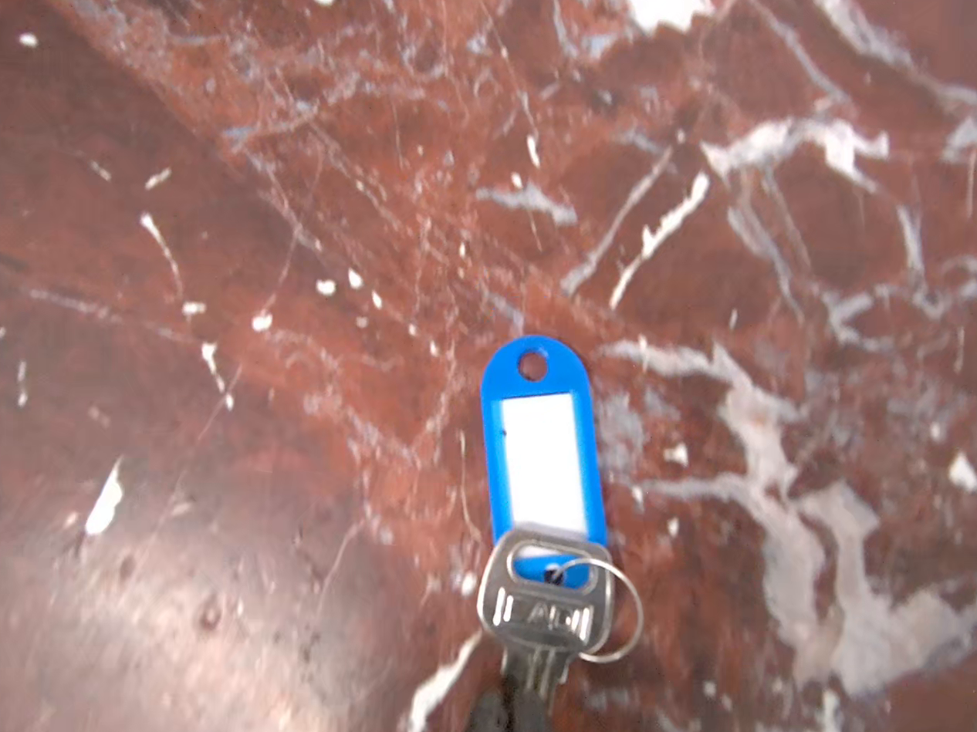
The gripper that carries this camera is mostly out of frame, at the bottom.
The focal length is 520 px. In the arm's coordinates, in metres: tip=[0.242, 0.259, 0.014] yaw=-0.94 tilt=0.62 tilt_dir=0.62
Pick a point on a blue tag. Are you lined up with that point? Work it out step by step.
Blue tag: at (540, 450)
Where the gripper would land if lowered straight down: (494, 716)
Offset right in the picture ~ 0.009 m
Offset up in the picture ~ 0.045 m
Picture right, in the arm's axes = (cos(yaw), sin(yaw)) = (cos(-0.94), sin(-0.94)) = (0.590, -0.808)
Picture up, in the arm's axes = (-sin(yaw), cos(yaw)) = (0.808, 0.590)
Move = offset right * picture right + offset up * picture up = 0.009 * (0.590, -0.808) + 0.045 * (0.808, 0.590) = (0.042, 0.019) m
Target = tip + move = (0.242, 0.259) + (0.042, 0.019) = (0.284, 0.278) m
Distance to move = sqrt(0.042**2 + 0.019**2) = 0.046 m
Lined up (within 0.02 m)? 0.046 >= 0.02, so no
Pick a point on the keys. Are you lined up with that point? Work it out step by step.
Keys: at (540, 605)
Where the gripper would land if lowered straight down: (494, 716)
Offset right in the picture ~ 0.009 m
Offset up in the picture ~ 0.017 m
Picture right, in the arm's axes = (cos(yaw), sin(yaw)) = (cos(-0.94), sin(-0.94)) = (0.590, -0.808)
Picture up, in the arm's axes = (-sin(yaw), cos(yaw)) = (0.808, 0.590)
Move = offset right * picture right + offset up * picture up = 0.009 * (0.590, -0.808) + 0.017 * (0.808, 0.590) = (0.019, 0.003) m
Target = tip + move = (0.242, 0.259) + (0.019, 0.003) = (0.261, 0.262) m
Distance to move = sqrt(0.019**2 + 0.003**2) = 0.019 m
Lined up (within 0.02 m)? 0.019 < 0.02, so yes
